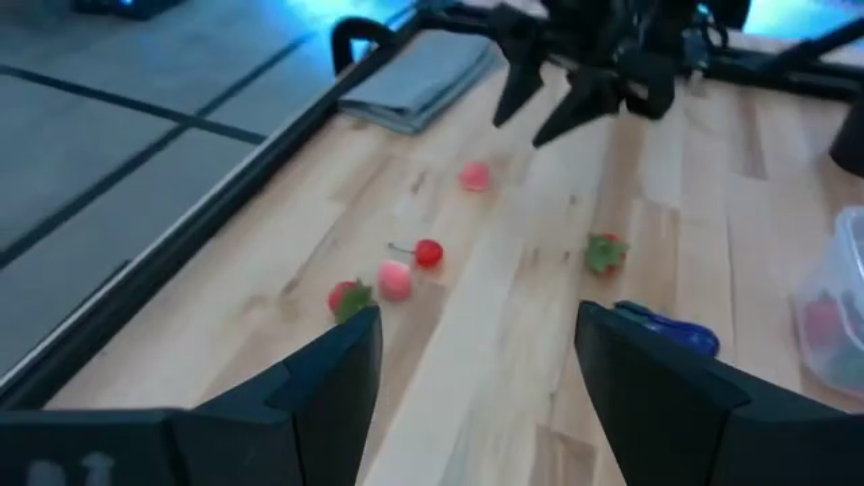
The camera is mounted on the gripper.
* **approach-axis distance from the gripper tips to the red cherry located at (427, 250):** 25.1 centimetres
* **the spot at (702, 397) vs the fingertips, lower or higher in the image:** lower
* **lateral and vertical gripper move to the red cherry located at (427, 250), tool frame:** 1.9 centimetres left, 7.3 centimetres down
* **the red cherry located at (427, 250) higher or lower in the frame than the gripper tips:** higher
